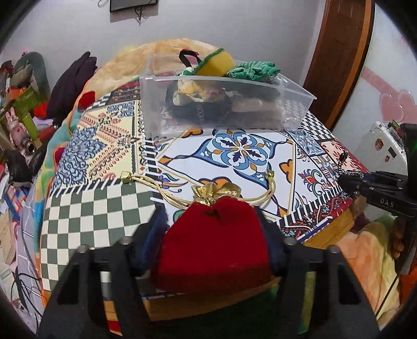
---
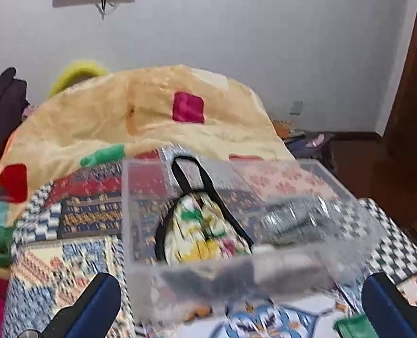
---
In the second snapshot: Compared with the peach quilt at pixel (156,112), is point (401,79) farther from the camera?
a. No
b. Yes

b

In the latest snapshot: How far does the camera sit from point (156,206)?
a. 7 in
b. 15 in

b

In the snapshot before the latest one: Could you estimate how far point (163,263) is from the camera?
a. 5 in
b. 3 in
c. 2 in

b

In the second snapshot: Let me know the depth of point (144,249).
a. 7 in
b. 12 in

b

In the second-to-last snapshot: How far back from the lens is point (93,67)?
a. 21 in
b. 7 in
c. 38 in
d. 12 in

a

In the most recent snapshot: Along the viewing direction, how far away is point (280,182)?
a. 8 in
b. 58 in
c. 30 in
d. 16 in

d

